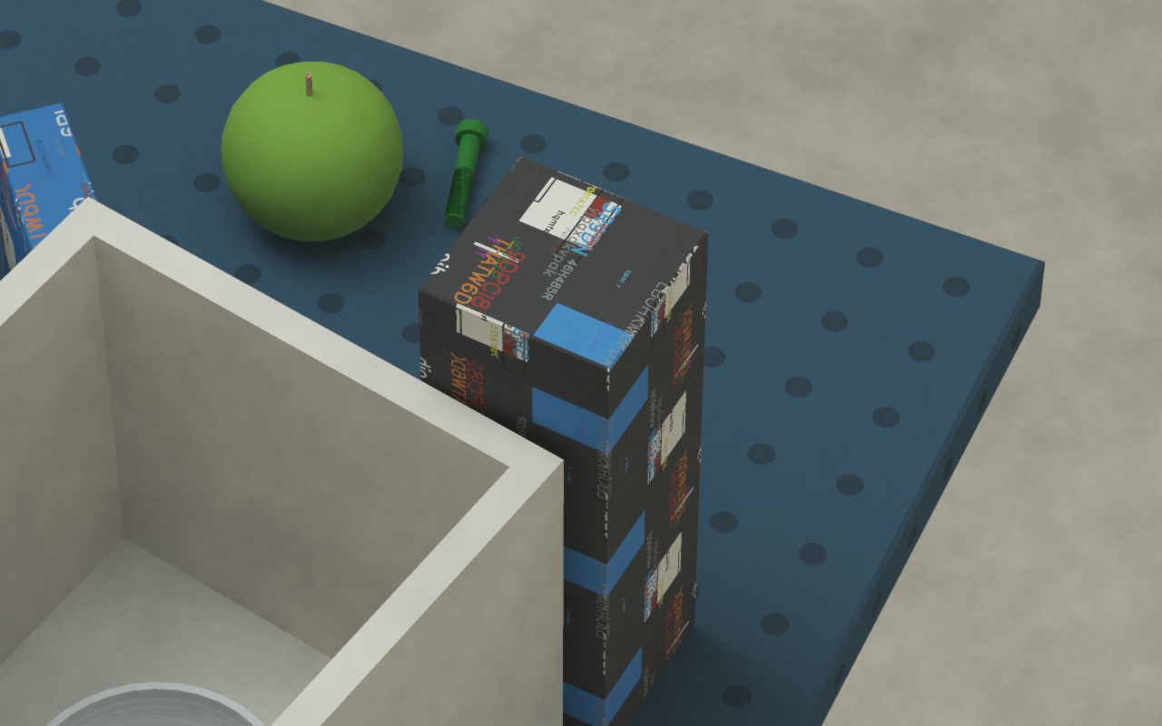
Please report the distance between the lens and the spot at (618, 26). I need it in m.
roughly 3.18 metres
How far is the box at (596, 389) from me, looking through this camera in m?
roughly 1.68 metres
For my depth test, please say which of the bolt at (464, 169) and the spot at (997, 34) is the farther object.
the spot at (997, 34)
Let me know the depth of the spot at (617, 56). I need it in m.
roughly 3.16 metres
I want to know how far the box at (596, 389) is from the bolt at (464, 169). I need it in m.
roughly 0.34 metres
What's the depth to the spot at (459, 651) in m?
roughly 1.70 metres
